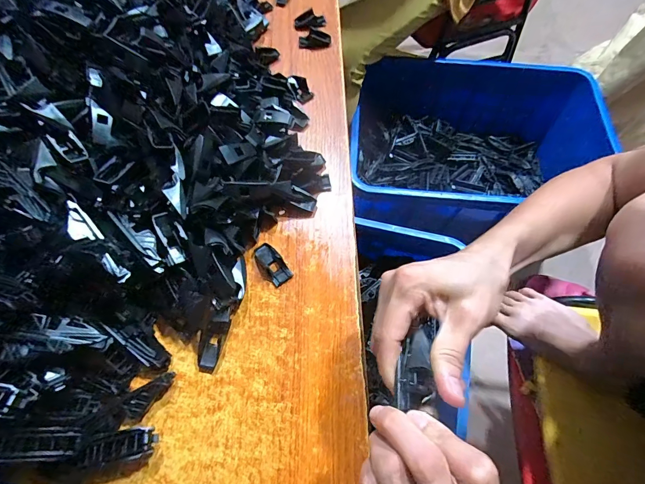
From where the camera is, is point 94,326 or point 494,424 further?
point 494,424

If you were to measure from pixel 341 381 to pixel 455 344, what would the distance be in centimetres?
11.0

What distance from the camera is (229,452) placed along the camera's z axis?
25.3 cm

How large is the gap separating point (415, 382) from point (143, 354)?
204 mm

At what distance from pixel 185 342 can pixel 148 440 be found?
0.074 meters

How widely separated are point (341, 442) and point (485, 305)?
0.147 meters

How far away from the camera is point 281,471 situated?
24.8 centimetres

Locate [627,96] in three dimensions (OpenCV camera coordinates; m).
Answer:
(0.777, -0.370, 0.873)

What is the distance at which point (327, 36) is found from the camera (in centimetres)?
44.2

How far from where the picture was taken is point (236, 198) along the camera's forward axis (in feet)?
1.002

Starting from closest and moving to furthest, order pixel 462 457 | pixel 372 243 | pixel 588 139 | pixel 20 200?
pixel 462 457 < pixel 20 200 < pixel 372 243 < pixel 588 139

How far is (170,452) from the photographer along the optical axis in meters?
0.253

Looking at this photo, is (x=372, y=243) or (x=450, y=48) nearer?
(x=372, y=243)

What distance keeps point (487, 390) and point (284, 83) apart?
32.54 inches

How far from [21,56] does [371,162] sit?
0.637 m

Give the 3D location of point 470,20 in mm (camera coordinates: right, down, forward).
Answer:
(380, -567, 877)

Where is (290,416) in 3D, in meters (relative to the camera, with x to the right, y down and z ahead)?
(-0.025, 0.134, 0.264)

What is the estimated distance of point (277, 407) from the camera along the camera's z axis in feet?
0.874

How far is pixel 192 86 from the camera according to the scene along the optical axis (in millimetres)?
336

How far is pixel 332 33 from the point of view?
0.451 meters

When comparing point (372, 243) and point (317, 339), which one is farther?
point (372, 243)

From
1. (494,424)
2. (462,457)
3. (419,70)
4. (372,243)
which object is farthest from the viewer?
(419,70)

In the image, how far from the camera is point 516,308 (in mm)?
495
